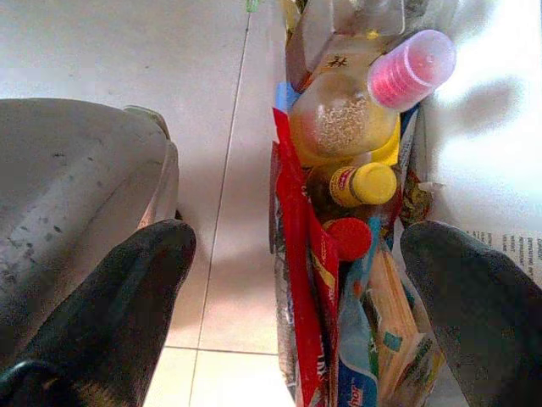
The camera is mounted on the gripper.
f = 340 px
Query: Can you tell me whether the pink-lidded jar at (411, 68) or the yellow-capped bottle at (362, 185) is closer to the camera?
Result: The pink-lidded jar is nearer.
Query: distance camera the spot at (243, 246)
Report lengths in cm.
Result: 57.6 cm, roughly.
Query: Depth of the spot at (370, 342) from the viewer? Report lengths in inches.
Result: The spot at (370, 342) sits about 10.6 in away.
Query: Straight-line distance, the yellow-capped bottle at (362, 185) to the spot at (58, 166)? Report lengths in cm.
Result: Best guess: 18.4 cm.
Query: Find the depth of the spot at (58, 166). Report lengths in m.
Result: I'd say 0.109 m.
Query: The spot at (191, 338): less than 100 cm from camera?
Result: Yes
